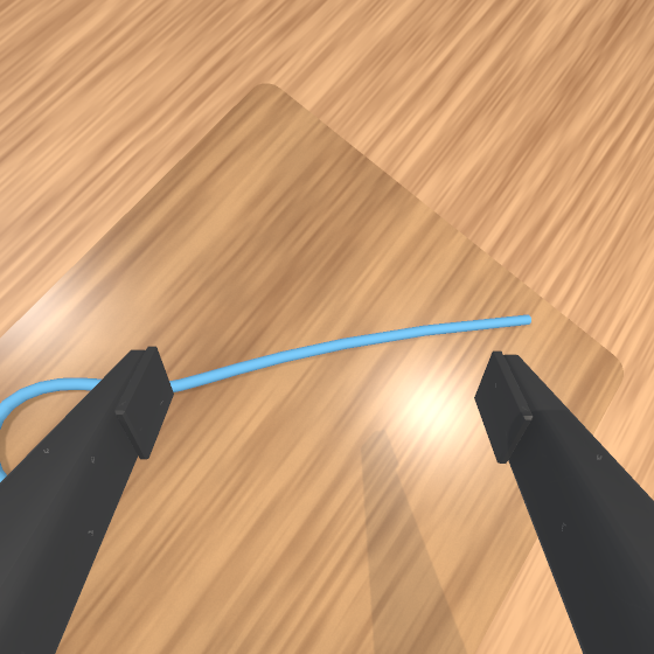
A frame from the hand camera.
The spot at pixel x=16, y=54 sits 10.3 inches from the gripper's fingertips.
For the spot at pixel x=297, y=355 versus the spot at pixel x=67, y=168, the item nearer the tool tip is the spot at pixel x=297, y=355.
